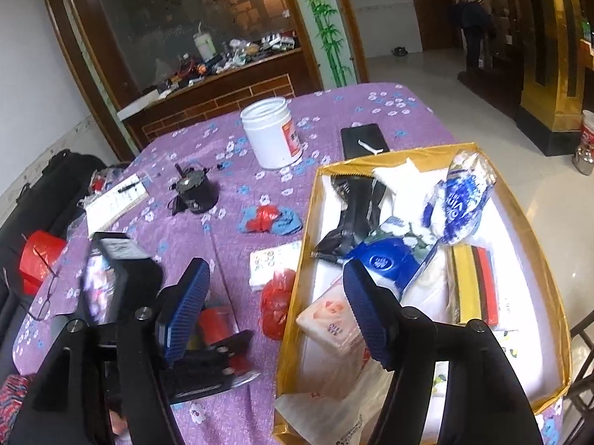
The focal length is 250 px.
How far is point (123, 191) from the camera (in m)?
0.60
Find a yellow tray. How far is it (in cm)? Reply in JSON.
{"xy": [436, 157], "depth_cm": 28.3}
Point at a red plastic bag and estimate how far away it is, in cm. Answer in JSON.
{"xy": [275, 295], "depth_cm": 21.0}
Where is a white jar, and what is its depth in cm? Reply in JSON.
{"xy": [268, 125], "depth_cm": 39.7}
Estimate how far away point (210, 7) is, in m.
1.09
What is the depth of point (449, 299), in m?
0.16
